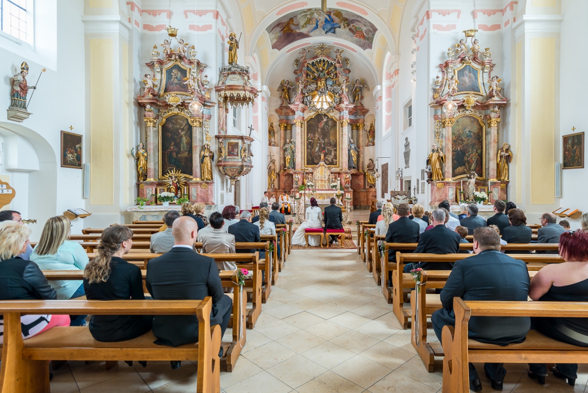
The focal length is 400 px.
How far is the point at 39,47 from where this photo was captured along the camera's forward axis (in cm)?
821

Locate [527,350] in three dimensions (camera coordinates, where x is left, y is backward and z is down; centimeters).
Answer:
(-143, -235, 94)

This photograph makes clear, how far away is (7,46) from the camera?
722 cm

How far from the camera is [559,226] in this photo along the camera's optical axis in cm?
484

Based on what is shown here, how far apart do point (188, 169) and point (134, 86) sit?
7.87 feet

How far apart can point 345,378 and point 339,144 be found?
18.3 meters

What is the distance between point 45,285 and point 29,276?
111mm

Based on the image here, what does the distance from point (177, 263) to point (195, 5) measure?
9.75m

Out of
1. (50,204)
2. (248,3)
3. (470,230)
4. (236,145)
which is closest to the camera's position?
(470,230)

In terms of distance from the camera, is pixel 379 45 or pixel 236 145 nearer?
pixel 236 145

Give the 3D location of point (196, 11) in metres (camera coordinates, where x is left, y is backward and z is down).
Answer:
(2.53, -10.57, -4.87)

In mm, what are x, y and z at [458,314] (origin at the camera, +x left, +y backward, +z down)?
(-990, -2333, 708)

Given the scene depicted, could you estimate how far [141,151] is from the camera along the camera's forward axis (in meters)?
10.1

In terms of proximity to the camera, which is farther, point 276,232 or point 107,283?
point 276,232

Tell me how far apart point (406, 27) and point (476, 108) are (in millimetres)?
5251

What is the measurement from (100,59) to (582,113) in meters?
10.7

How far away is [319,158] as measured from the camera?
20.9 metres

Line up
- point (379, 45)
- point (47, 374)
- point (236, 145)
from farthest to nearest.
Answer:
1. point (379, 45)
2. point (236, 145)
3. point (47, 374)

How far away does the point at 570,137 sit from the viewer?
8.30 meters

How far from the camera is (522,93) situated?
9.10 m

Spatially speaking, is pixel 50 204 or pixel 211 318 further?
pixel 50 204

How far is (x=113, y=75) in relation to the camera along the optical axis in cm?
944

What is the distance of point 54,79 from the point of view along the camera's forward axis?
8349 mm
